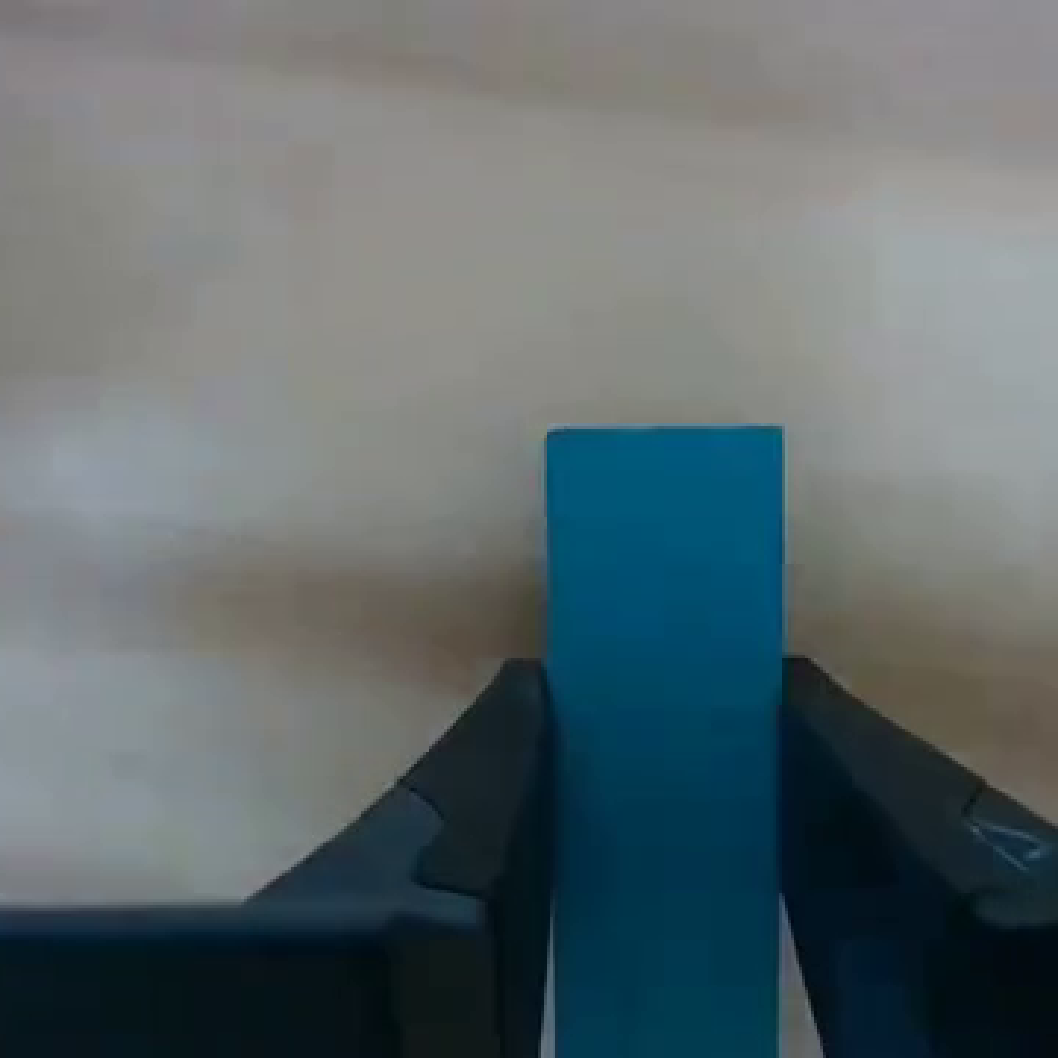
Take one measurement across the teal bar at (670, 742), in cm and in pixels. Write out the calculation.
Actual span ≈ 2.0 cm
Edge pixels: (556, 742), (777, 742)
Span in pixels = 777 − 556 = 221 px
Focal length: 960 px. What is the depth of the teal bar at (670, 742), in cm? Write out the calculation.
Depth = focal length × actual span / span in pixels = 960 × 2.0 / 221 = 8.7 cm
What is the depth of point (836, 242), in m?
0.10
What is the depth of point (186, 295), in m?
0.11
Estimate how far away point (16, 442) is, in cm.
11.1
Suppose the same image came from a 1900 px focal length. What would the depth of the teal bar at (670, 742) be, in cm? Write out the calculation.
Depth = focal length × actual span / span in pixels = 1900 × 2.0 / 221 = 17.2 cm
